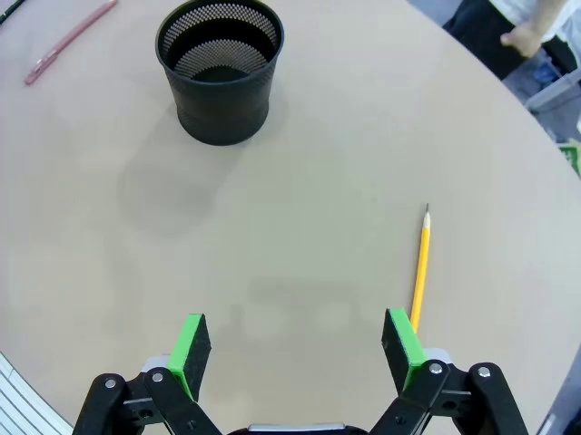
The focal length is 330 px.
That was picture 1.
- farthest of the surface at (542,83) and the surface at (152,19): The surface at (542,83).
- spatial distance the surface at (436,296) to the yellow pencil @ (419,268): 3.5 cm.
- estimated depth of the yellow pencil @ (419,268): 27.8 cm.
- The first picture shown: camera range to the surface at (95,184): 25.0 cm.
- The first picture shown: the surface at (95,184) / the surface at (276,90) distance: 18.3 cm.
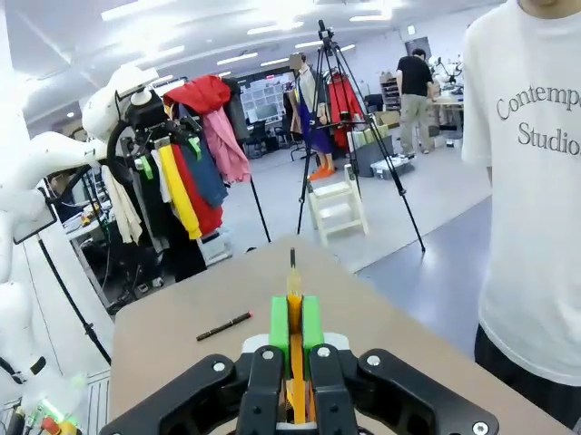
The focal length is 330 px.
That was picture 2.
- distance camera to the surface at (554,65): 29.6 cm.
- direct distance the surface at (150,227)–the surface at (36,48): 287.5 cm.
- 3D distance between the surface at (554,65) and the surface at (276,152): 614.0 cm.
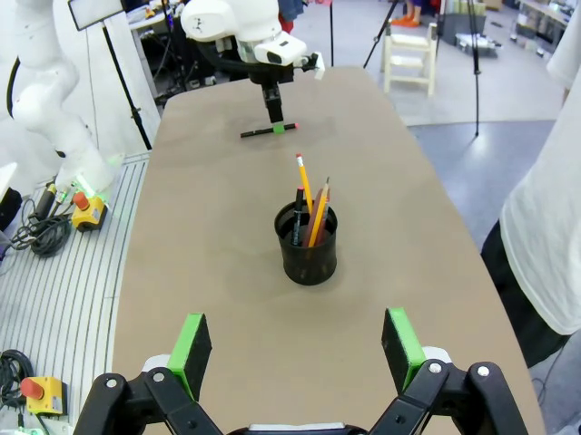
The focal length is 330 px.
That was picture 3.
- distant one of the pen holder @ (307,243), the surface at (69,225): The surface at (69,225).
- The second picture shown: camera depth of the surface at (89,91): 431.6 cm.
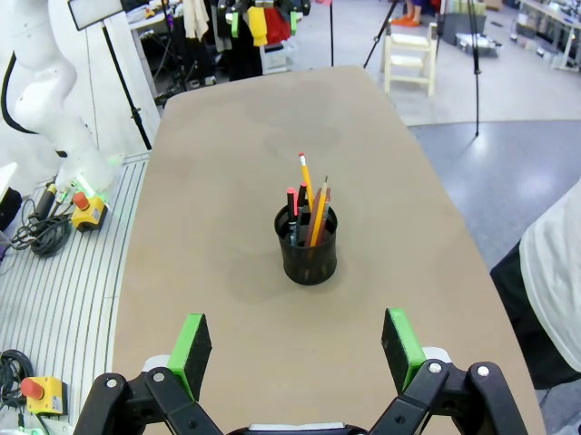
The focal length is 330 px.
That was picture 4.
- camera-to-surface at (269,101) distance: 81.9 cm.
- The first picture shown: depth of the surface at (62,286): 23.4 cm.
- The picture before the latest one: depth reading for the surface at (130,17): 253.0 cm.
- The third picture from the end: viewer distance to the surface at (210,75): 179.3 cm.
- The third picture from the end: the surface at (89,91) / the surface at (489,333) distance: 575.7 cm.
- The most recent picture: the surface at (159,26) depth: 300.1 cm.
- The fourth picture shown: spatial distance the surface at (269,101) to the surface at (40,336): 83.0 cm.
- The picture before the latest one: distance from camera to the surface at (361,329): 42.9 cm.
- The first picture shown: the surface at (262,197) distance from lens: 27.2 cm.
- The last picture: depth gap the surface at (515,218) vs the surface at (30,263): 89.4 cm.
